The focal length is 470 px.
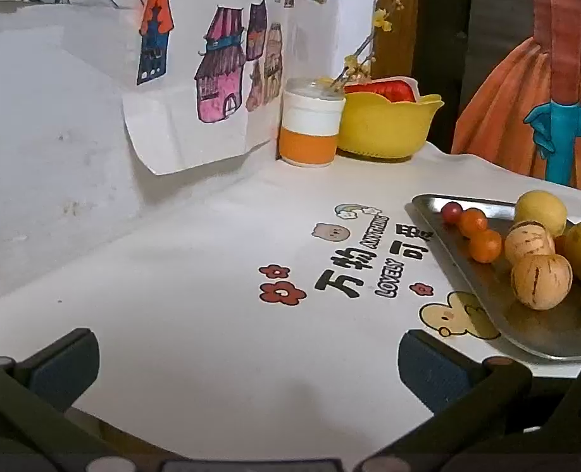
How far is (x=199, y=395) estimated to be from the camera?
21.0 centimetres

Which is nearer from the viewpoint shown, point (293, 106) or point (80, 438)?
point (80, 438)

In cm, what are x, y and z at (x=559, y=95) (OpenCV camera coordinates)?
(61.7, -30.7, 90.5)

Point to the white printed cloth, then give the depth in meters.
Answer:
[218, 338], 0.254 meters

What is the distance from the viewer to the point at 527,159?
0.982m

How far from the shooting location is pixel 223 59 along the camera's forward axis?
422 mm

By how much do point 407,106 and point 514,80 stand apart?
491 millimetres

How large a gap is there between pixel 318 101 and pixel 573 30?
2.357 feet

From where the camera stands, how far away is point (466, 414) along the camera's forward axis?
0.075 m

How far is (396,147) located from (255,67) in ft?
0.914

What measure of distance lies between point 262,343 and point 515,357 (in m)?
0.157

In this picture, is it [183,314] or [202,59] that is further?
[202,59]

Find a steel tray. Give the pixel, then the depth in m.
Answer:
(561,340), 0.278 m

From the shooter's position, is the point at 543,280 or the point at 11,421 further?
the point at 543,280

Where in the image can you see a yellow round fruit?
(540, 211)

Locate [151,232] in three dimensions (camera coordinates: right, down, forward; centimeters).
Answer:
(-11.1, -0.2, 36.6)

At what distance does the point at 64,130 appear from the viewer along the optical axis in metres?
0.274

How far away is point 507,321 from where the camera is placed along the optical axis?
276 mm

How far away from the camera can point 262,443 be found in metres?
0.188

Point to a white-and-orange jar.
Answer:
[309, 122]

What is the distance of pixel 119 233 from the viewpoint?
347mm

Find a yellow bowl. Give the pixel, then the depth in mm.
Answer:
(390, 125), 642 mm
